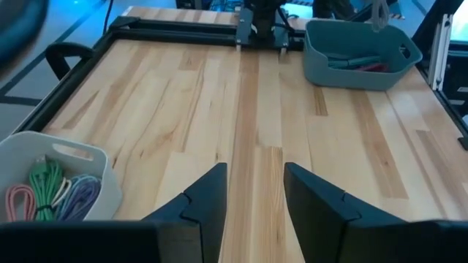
For the fingertips to be even with the white bin at [26, 145], the arm must advance 18 centimetres.
For the fingers to line up with the white bin at [26, 145], the hand should shift 28 centimetres to the left.
